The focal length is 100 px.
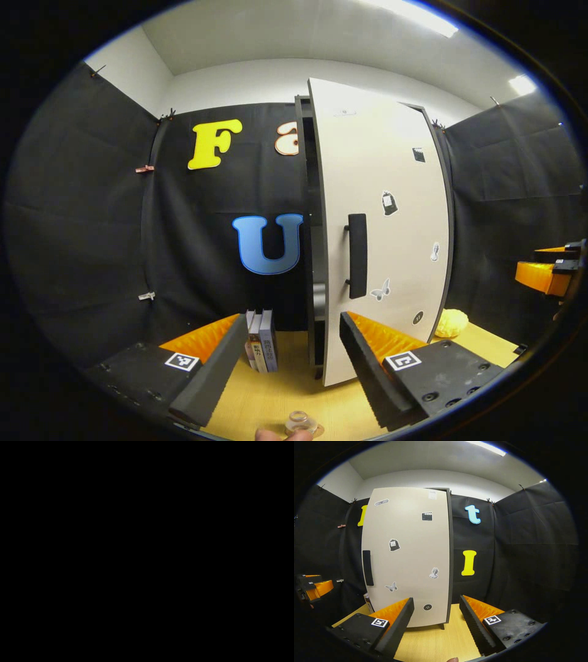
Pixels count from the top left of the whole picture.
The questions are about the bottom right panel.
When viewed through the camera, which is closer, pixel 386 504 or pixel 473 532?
pixel 386 504

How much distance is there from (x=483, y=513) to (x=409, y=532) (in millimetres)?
1080

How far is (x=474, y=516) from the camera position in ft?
3.311

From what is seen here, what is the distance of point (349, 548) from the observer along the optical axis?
61.1 centimetres

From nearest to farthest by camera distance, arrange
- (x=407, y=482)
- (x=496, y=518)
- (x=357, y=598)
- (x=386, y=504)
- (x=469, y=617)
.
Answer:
(x=469, y=617) < (x=386, y=504) < (x=357, y=598) < (x=407, y=482) < (x=496, y=518)

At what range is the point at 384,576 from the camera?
258 millimetres

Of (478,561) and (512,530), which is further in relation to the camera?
(478,561)

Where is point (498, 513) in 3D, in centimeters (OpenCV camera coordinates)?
(72.4, -52.8, 97.3)

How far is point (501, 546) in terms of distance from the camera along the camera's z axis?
37.41 inches

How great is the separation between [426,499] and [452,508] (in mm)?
730

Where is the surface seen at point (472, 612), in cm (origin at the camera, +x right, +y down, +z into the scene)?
(3.6, 7.5, 8.5)

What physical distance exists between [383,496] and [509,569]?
112.5 centimetres

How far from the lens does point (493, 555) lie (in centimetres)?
105.7

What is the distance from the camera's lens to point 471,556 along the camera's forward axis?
1.004 metres

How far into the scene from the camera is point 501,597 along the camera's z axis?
2.666 ft

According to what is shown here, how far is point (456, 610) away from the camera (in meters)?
0.657

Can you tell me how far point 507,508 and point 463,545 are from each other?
72.0 centimetres

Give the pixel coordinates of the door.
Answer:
[408,557]
